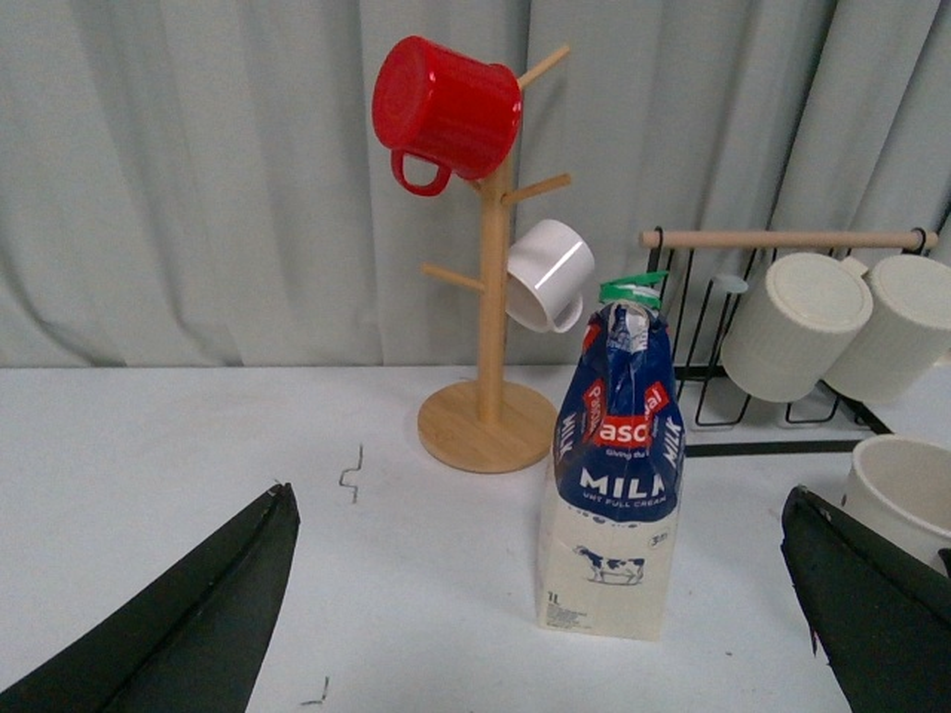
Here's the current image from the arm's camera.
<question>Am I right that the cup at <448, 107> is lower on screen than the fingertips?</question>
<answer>No.</answer>
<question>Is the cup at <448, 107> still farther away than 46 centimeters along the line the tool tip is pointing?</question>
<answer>no</answer>
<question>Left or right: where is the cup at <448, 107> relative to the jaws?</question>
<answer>Left for the cup at <448, 107>.</answer>
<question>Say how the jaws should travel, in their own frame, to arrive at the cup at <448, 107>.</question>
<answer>Move the gripper 2.4 centimeters left, 2.7 centimeters up and 29.5 centimeters forward.</answer>
